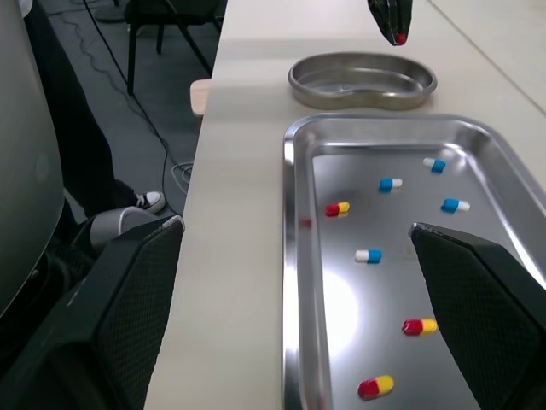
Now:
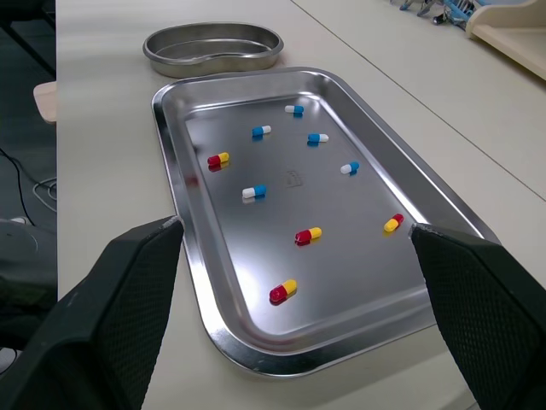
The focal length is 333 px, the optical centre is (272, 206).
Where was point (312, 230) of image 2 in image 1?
[425, 322]
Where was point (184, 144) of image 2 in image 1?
[306, 183]
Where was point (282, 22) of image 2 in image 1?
[440, 55]
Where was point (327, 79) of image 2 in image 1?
[484, 135]
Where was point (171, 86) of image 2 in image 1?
[307, 121]
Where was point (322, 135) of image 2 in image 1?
[462, 202]
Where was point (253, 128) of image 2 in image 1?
[382, 179]
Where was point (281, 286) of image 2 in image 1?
[374, 381]
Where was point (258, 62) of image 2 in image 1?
[403, 102]
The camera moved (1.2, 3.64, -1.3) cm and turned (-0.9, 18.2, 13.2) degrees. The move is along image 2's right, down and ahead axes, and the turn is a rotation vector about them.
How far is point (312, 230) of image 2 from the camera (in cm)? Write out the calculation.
In image 1: (425, 322)
Lens distortion: small
Without the rotation = (425, 322) rotated by (0.9, -18.2, -13.2) degrees = (329, 283)
Shift in y = 283 - 230 = 53 px
Pixels from centre = 283 - 206 = 77 px
Depth = (focal length * move down - pixels from centre * move ahead) / shift = (333 * 3.64 - 77 * (-1.3)) / 53 = (1212.12 - (-100.1)) / 53 = 1312.22 / 53 = 24.8 cm
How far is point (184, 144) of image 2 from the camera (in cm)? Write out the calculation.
In image 1: (306, 183)
Lens distortion: small
Without the rotation = (306, 183) rotated by (0.9, -18.2, -13.2) degrees = (193, 182)
Shift in y = 182 - 144 = 38 px
Pixels from centre = 182 - 206 = -24 px
Depth = (focal length * move down - pixels from centre * move ahead) / shift = (333 * 3.64 - (-24) * (-1.3)) / 38 = (1212.12 - 31.2) / 38 = 1180.92 / 38 = 31.1 cm
